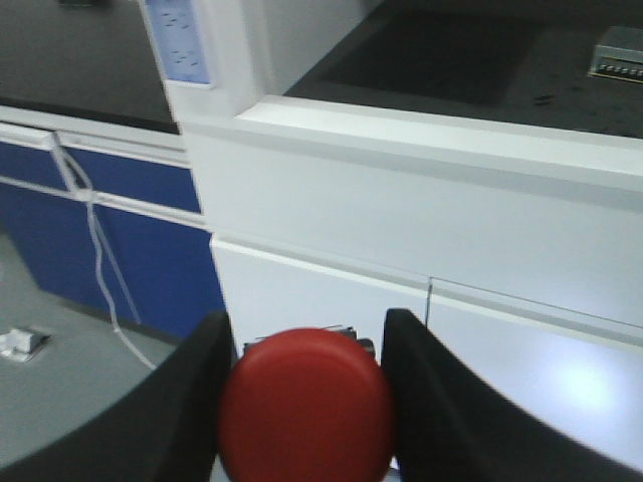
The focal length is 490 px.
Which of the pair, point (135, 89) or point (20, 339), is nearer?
point (135, 89)

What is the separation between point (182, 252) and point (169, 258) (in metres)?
0.057

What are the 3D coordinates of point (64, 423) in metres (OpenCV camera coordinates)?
(-0.630, 0.524, 1.286)

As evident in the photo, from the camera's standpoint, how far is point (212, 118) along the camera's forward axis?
0.663m

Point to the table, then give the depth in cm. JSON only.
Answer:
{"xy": [432, 136], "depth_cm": 56.3}

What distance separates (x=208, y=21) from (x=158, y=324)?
1012 mm

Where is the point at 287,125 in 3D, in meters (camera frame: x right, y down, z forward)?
(-0.028, -0.118, 0.619)

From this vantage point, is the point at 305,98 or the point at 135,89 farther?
the point at 135,89

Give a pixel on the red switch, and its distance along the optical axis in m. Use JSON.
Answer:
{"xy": [303, 407], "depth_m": 0.091}

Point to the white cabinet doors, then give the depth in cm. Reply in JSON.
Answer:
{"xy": [332, 291], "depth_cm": 78.8}

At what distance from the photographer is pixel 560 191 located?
532mm

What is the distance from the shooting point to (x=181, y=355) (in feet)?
0.314

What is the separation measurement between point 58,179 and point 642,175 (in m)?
1.089

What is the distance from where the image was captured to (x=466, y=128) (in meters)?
0.567

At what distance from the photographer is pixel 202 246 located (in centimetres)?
108.0

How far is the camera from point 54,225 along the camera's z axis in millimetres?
1280

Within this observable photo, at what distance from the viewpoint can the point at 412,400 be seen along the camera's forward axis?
3.55 inches

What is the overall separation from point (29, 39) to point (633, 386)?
148.2 centimetres

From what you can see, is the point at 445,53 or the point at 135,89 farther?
the point at 135,89

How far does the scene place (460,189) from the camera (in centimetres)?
58.1
